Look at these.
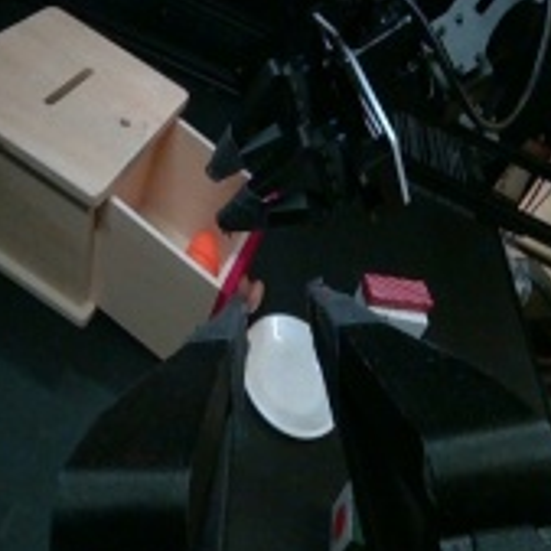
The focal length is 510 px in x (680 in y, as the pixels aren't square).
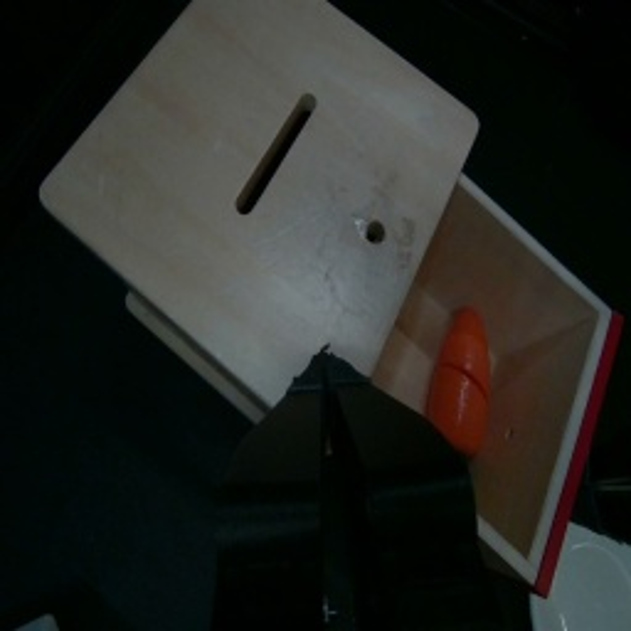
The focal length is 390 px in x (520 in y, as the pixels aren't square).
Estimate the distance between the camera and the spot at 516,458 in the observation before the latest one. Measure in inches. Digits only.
3.0

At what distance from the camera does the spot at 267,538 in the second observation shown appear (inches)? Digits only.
2.8

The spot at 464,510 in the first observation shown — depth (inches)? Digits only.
2.9

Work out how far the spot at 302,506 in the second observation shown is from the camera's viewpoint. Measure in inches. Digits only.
2.8

